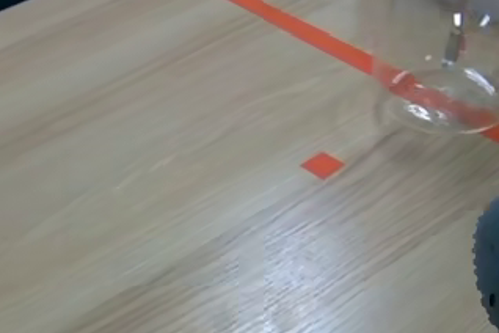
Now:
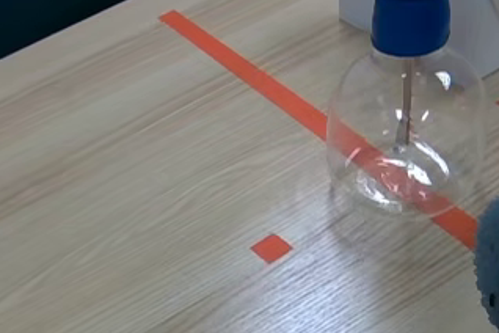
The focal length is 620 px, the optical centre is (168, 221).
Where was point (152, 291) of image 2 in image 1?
[203, 208]
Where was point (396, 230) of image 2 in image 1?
[447, 144]
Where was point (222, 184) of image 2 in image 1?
[261, 111]
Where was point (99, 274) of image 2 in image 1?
[143, 195]
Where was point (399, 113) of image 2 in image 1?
[462, 14]
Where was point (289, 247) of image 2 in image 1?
[341, 163]
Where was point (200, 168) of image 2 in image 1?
[235, 98]
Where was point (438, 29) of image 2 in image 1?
out of view
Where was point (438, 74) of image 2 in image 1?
out of view
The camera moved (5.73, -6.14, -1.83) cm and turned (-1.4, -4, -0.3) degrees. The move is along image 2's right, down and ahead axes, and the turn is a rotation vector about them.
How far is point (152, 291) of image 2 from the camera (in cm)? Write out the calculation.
Match in image 1: (203, 208)
Lens distortion: small
Without the rotation = (203, 208) rotated by (1.4, 4, 0.3) degrees = (247, 193)
Disparity in y = 193 - 291 = -98 px
Pixels from centre = 193 - 221 = -28 px
Depth = (focal length * move down - pixels from centre * move ahead) / disparity = (620 * (-6.14) - (-28) * (-1.83)) / (-98) = (-3806.8 - 51.24) / (-98) = -3858.04 / (-98) = 39.4 cm
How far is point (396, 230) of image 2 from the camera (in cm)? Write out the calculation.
Match in image 1: (447, 144)
Lens distortion: small
Without the rotation = (447, 144) rotated by (1.4, 4, 0.3) degrees = (502, 127)
Disparity in x = 502 - 396 = 106 px
Pixels from centre = 502 - 168 = 334 px
Depth = (focal length * move right - pixels from centre * move ahead) / disparity = (620 * 5.73 - 334 * (-1.83)) / 106 = (3552.6 - (-611.22)) / 106 = 4163.82 / 106 = 39.3 cm
